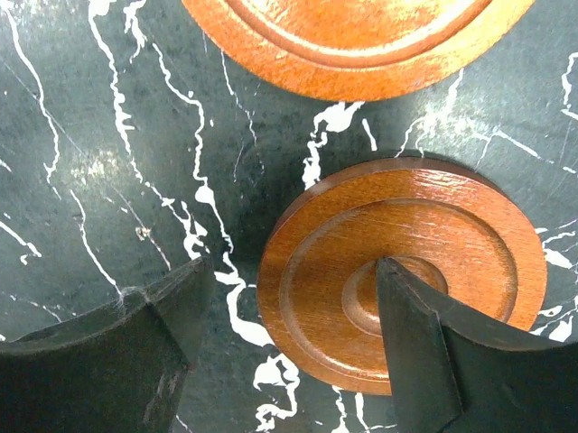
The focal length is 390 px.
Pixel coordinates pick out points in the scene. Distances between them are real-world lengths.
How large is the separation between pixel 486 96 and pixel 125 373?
126 mm

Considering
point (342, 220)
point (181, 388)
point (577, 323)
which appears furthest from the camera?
point (577, 323)

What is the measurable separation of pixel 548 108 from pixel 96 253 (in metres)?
0.176

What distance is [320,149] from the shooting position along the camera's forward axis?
0.135 metres

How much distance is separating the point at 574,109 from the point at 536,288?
6.4 centimetres

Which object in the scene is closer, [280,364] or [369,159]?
[369,159]

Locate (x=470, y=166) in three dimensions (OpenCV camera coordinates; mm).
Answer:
(63, -17, 132)

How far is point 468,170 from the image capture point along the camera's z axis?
0.132 m

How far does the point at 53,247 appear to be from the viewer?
16.6cm

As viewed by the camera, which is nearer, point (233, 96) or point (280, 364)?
point (233, 96)

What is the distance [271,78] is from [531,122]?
0.085m

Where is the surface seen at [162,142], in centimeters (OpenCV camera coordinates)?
(-4.4, -2.6, 14.0)

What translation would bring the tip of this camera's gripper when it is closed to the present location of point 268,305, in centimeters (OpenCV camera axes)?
(-0.9, 1.6, 0.5)

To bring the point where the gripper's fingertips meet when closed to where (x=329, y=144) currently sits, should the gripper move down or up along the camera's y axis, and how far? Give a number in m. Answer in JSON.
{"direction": "up", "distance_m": 0.044}

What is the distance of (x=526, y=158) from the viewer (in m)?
0.128

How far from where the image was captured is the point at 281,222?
14.2 cm

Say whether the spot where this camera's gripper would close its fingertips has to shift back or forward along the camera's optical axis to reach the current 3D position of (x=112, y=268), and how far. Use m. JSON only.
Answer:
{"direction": "forward", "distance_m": 0.019}

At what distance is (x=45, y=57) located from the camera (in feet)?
0.426

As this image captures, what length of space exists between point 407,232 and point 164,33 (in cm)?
10.2

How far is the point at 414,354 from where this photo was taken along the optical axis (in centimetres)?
9.5

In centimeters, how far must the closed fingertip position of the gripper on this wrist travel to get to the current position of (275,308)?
1.8

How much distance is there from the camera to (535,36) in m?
0.111

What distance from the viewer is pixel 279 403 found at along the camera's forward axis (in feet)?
0.658

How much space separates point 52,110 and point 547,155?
170 mm

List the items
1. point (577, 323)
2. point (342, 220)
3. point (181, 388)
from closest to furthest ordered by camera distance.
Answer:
point (181, 388) → point (342, 220) → point (577, 323)

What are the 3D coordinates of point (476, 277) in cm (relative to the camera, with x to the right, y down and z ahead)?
(7.1, 2.3, 14.3)
